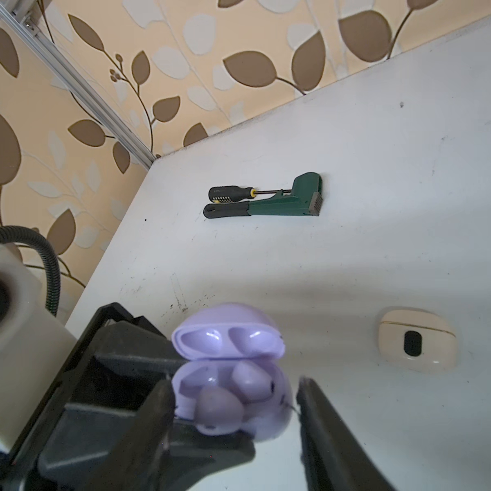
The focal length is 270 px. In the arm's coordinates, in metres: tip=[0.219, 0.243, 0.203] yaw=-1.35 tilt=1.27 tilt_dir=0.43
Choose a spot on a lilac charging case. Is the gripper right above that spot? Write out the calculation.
Lilac charging case: at (261, 419)
Where the gripper would land: (257, 408)
Offset right in the image: about 0.000 m
Offset up in the image: about -0.002 m
Image right, in the arm's axes = (cos(yaw), sin(yaw)) = (cos(-1.35), sin(-1.35)) = (0.219, -0.976)
Image up, in the arm's axes = (-sin(yaw), cos(yaw)) = (0.976, 0.219)
Move = offset right * image right + offset up * image up = 0.000 * (0.219, -0.976) + (-0.002) * (0.976, 0.219) = (-0.002, 0.000) m
Goal = tip + move = (0.219, 0.243) + (-0.002, 0.000) = (0.217, 0.243) m
Length of the move = sqrt((-0.002)^2 + 0.000^2) = 0.002 m
Lined up (within 0.02 m)? 0.002 < 0.02, so yes
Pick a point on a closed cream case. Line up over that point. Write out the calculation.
Closed cream case: at (417, 340)
Where the gripper would land: (257, 408)
Offset right in the image: about 0.063 m
Offset up in the image: about 0.070 m
Image right, in the arm's axes = (cos(yaw), sin(yaw)) = (cos(-1.35), sin(-1.35)) = (0.219, -0.976)
Image up, in the arm's axes = (-sin(yaw), cos(yaw)) = (0.976, 0.219)
Move = offset right * image right + offset up * image up = 0.063 * (0.219, -0.976) + 0.070 * (0.976, 0.219) = (0.082, -0.046) m
Goal = tip + move = (0.219, 0.243) + (0.082, -0.046) = (0.301, 0.197) m
Length of the move = sqrt(0.082^2 + (-0.046)^2) = 0.094 m
Lined up before moving (within 0.02 m)? 0.094 >= 0.02, so no
